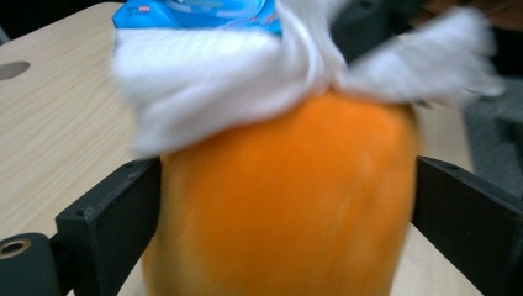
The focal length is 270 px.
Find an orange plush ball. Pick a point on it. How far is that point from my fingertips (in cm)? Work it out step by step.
Where the fingertips would meet: pixel (284, 165), depth ≈ 11.4 cm
Orange plush ball: pixel (288, 194), depth ≈ 7.8 cm
Ahead = object depth − fingertip depth = 7.8 − 11.4 = -3.6 cm
Right of the fingertips ≈ -0.2 cm
Down from the fingertips ≈ 0.6 cm
Distance = √(ahead² + right² + down²) = √((-3.6)² + (-0.2)² + 0.6²) = 3.7 cm
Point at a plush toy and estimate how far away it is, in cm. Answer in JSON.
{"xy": [278, 127], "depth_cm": 7.5}
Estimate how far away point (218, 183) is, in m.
0.07
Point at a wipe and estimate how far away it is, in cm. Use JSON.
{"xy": [207, 79], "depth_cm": 6.9}
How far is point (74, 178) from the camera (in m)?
0.21
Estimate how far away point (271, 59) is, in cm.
7.1
